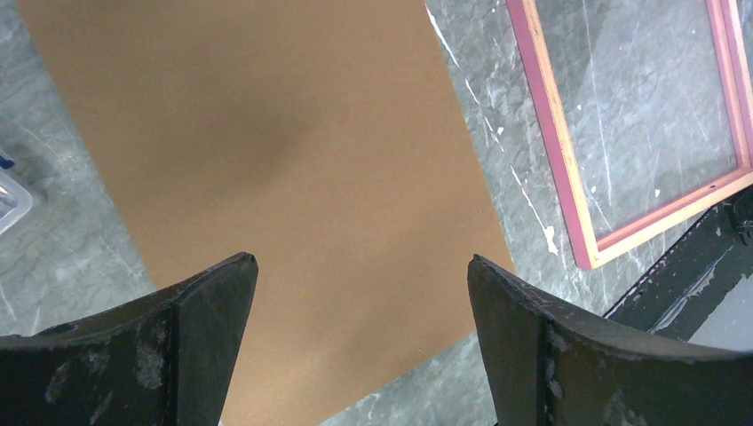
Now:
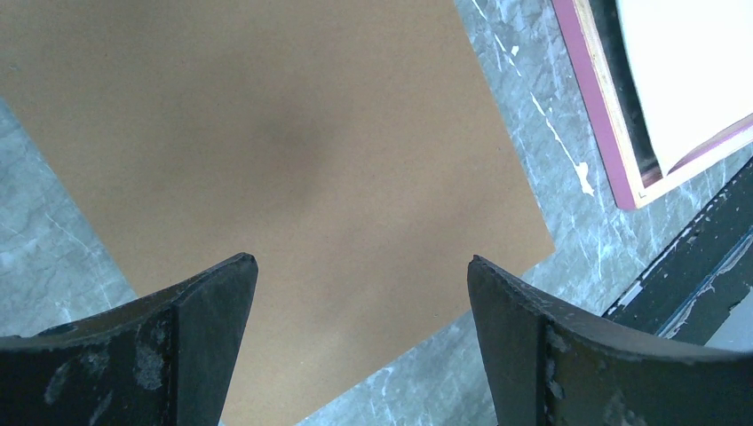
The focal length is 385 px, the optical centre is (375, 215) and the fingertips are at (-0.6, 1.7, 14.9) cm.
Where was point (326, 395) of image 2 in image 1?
[320, 415]
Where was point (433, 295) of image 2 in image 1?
[419, 331]
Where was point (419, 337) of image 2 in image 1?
[404, 368]
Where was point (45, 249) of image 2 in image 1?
[95, 268]
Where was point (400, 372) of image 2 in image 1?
[385, 398]
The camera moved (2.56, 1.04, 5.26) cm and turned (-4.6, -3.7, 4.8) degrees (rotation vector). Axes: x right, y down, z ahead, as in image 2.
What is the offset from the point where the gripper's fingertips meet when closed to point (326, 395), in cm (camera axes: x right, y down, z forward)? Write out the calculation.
In image 1: (320, 415)
Lens distortion: small
Without the rotation = (320, 415) rotated by (4.6, 3.7, -4.8) degrees = (362, 379)
Parallax in x = 362 − 326 = 36 px
Pixels from centre = 362 − 375 = -13 px
Depth = (focal length × move right − pixels from centre × move ahead) ÷ parallax = (385 × 2.56 − (-13) × 5.26) ÷ 36 = (985.6 − (-68.38)) ÷ 36 = 1053.98 ÷ 36 = 29.3 cm
Right of the camera ≈ -3.8 cm
Down from the camera ≈ 13.8 cm
Offset = (right, down, depth) − fingertips = (-3.8, 13.8, 29.3) − (-0.6, 1.7, 14.9) = (-3.2, 12.1, 14.4) cm
If I closed now, would that point be between the fingertips? no
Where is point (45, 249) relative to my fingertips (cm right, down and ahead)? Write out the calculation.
In image 1: (95, 268)
Lens distortion: small
Without the rotation = (95, 268) rotated by (4.6, 3.7, -4.8) degrees = (138, 256)
Parallax in x = 138 − 45 = 93 px
Pixels from centre = 138 − 375 = -237 px
Depth = (focal length × move right − pixels from centre × move ahead) ÷ parallax = (385 × 2.56 − (-237) × 5.26) ÷ 93 = (985.6 − (-1246.62)) ÷ 93 = 2232.22 ÷ 93 = 24.0 cm
Right of the camera ≈ -20.9 cm
Down from the camera ≈ 2.2 cm
Offset = (right, down, depth) − fingertips = (-20.9, 2.2, 24.0) − (-0.6, 1.7, 14.9) = (-20.3, 0.5, 9.1) cm
If I closed now, would that point be between the fingertips? no
